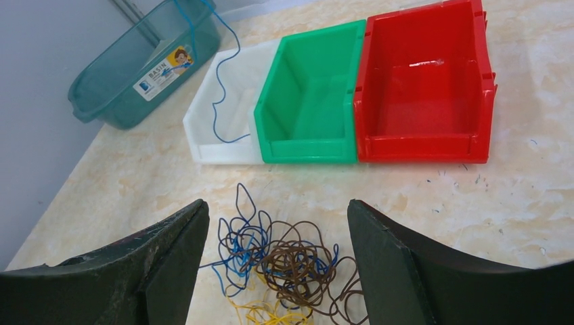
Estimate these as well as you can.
Does a leftward nudge carry the red plastic bin seen at (425,91) away from the centre or toward the centre of the image?
1: toward the centre
2: away from the centre
1
Say the red plastic bin seen at (425,91) is blown leftward. Does it drift toward the middle or the edge of the image?
1: the edge
2: the middle
2
